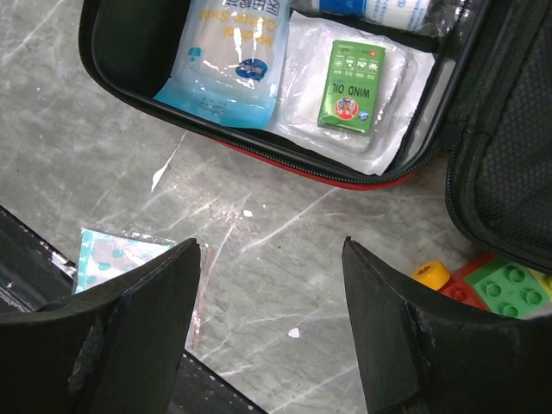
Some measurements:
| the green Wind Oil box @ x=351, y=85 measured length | 2.3 inches |
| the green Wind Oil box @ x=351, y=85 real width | 1.4 inches |
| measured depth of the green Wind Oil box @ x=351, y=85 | 8.8 inches |
